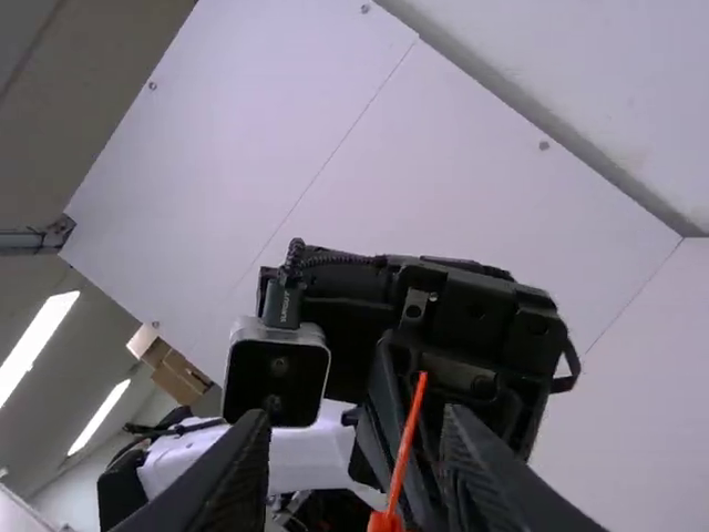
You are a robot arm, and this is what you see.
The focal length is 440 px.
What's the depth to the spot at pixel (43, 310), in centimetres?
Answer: 289.6 cm
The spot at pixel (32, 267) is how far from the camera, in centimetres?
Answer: 262.3 cm
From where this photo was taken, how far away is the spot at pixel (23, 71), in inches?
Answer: 65.0 in
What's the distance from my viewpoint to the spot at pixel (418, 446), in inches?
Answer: 5.2 in
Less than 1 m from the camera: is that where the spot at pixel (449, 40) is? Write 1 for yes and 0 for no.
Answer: 1
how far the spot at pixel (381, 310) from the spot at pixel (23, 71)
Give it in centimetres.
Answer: 209.2 cm
